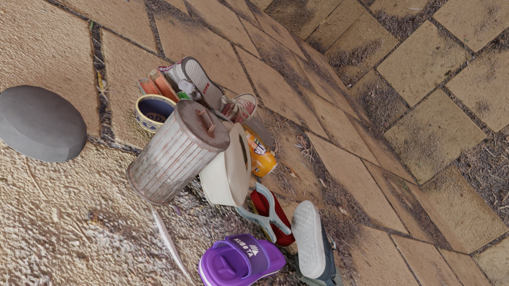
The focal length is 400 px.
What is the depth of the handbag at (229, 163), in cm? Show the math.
Opposite edges: (230, 122), (218, 205)
Physical size across the view: about 20.4 cm
Apparent size = sqrt((230 - 218)^2 + (205 - 122)^2) = 84 px
Distance from the camera = focal length * physical size / apparent size = 400 * 20.4 / 84 = 97.1 cm
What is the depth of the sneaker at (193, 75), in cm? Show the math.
Opposite edges: (177, 61), (220, 112)
Physical size across the view: about 19.9 cm
Apparent size = sqrt((220 - 177)^2 + (112 - 61)^2) = 67 px
Distance from the camera = focal length * physical size / apparent size = 400 * 19.9 / 67 = 118.8 cm
